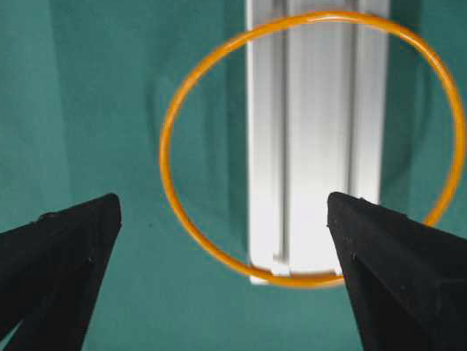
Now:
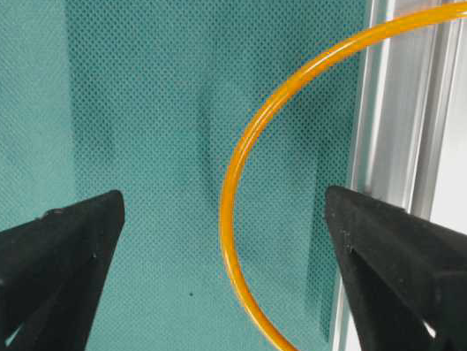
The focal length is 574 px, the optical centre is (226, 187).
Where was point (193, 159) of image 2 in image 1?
[144, 130]
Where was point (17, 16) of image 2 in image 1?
[22, 42]
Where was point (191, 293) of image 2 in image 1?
[150, 225]
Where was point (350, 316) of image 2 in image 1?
[251, 224]
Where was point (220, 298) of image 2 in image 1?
[171, 227]
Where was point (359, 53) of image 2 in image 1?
[245, 52]
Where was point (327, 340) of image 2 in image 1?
[247, 252]
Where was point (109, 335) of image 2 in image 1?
hidden
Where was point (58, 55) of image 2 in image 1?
[50, 66]
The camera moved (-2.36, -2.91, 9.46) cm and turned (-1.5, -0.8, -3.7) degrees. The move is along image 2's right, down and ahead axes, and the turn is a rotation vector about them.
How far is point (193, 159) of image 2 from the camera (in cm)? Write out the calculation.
In image 1: (144, 130)
Lens distortion: small
Without the rotation = (144, 130) rotated by (1.5, 0.8, 3.7) degrees = (156, 110)
Disparity in y = 110 - 159 = -49 px
Pixels from centre = 110 - 187 = -77 px
Depth = (focal length * move down - pixels from centre * move ahead) / disparity = (574 * (-2.91) - (-77) * 9.46) / (-49) = (-1670.34 - (-728.42)) / (-49) = -941.92 / (-49) = 19.2 cm
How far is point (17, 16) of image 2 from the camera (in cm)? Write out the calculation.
In image 1: (22, 42)
Lens distortion: small
Without the rotation = (22, 42) rotated by (1.5, 0.8, 3.7) degrees = (40, 14)
Disparity in x = 40 - 17 = 23 px
Pixels from centre = 40 - 226 = -186 px
Depth = (focal length * move right - pixels from centre * move ahead) / disparity = (574 * (-2.36) - (-186) * 9.46) / 23 = (-1354.64 - (-1759.56)) / 23 = 404.92 / 23 = 17.6 cm
